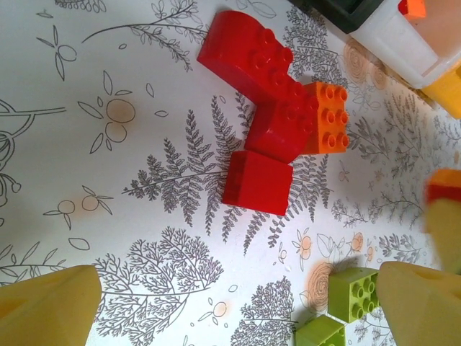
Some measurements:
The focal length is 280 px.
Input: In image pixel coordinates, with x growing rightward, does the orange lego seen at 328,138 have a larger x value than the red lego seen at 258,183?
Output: yes
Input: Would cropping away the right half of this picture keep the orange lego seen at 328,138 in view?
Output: no
